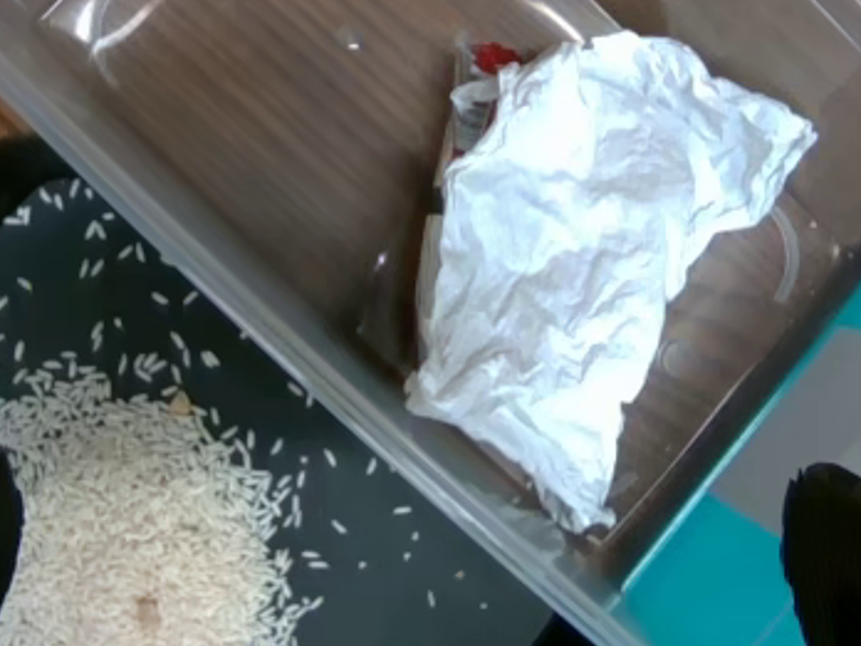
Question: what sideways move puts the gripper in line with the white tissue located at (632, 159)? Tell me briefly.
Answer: Estimate: 78 millimeters right.

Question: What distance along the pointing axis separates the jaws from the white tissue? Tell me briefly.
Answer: I'd say 185 millimeters.

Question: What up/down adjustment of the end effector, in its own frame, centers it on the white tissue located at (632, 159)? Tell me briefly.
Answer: Move 33 millimeters down.

